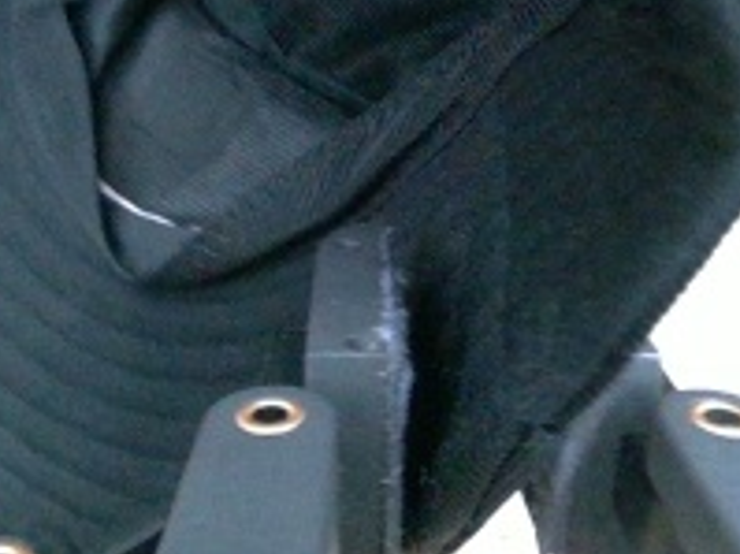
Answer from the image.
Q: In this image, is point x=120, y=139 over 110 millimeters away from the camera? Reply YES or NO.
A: YES.
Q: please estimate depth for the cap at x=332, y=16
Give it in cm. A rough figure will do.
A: Approximately 22 centimeters.
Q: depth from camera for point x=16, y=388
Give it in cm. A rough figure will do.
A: Approximately 20 centimeters.
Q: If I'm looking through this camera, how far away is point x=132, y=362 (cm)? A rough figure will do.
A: Approximately 20 centimeters.
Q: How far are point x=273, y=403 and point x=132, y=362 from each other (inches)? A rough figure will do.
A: Approximately 5 inches.
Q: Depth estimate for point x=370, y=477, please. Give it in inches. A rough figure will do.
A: Approximately 3 inches.
